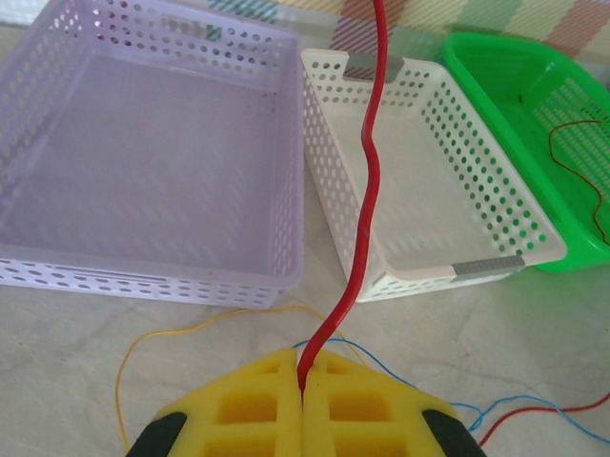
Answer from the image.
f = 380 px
Need depth of the point at (79,227) from the camera. [millimetres] Number only.

329

Tell me the distance from the camera to the point at (98,29). [millimetres] Number only.

433

The point at (40,398) is how far from the camera? [millimetres] Number only.

258

Let me check the distance from the point at (98,29) to the point at (387,387). [millimetres] Number only.

514

Depth comparison between the point at (425,302) and the point at (89,396): which is farther?

point at (425,302)

Can you estimate how far the point at (383,193) is from the point at (425,302)? [millimetres] Number only.

137

How long would a straight line from the point at (40,398) to the point at (79,227) be? [millimetres] Number only.

140

Please report the distance between the lens and the point at (383,193). [millimetres] Number only.

448

